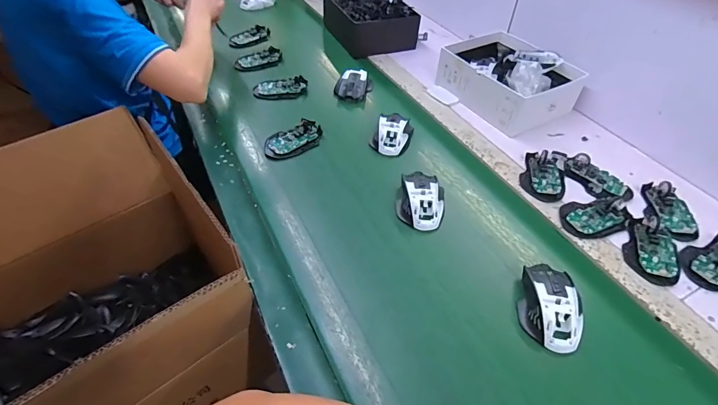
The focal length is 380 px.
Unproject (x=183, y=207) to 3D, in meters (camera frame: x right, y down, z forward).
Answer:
(-0.375, 0.011, 0.817)

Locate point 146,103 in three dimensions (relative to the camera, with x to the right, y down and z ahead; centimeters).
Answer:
(-46.9, -21.8, 84.1)

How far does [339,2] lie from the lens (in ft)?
3.353

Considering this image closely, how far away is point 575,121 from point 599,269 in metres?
0.389

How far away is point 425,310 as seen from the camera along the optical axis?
49.5 centimetres

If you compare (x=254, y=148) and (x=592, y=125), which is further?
(x=592, y=125)

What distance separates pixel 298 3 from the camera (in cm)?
122.7

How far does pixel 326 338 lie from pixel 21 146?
0.624m

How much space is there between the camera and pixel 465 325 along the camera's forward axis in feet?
1.572

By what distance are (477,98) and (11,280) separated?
0.911m

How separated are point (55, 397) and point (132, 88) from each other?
1.646 ft

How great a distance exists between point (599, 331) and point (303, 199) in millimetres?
446

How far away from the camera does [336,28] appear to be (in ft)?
3.347

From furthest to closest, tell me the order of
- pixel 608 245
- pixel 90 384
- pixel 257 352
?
pixel 257 352 → pixel 608 245 → pixel 90 384

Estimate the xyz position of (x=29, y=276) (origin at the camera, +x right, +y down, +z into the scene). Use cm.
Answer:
(-56.8, 12.8, 65.8)

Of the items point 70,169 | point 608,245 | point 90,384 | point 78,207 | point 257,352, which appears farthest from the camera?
point 78,207

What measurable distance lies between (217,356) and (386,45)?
0.802 meters

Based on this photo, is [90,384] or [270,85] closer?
[90,384]

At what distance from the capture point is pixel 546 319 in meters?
0.461

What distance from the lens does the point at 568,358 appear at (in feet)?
1.483

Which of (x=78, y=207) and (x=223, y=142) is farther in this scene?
(x=78, y=207)

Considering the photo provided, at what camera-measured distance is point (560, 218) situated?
60.4 cm

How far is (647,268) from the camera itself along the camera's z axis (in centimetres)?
53.9
